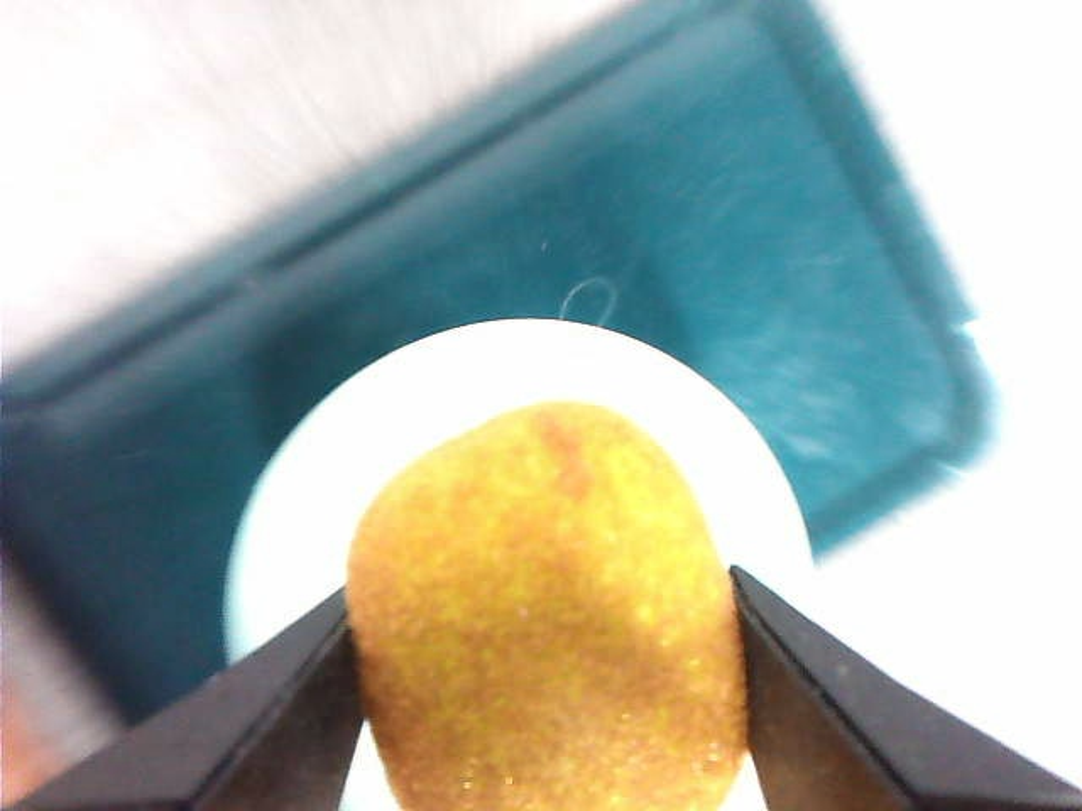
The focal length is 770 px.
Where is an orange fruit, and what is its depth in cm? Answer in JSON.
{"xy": [543, 612], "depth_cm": 8.8}
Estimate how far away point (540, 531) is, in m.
0.090
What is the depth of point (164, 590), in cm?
21.9
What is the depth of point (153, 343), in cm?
21.8
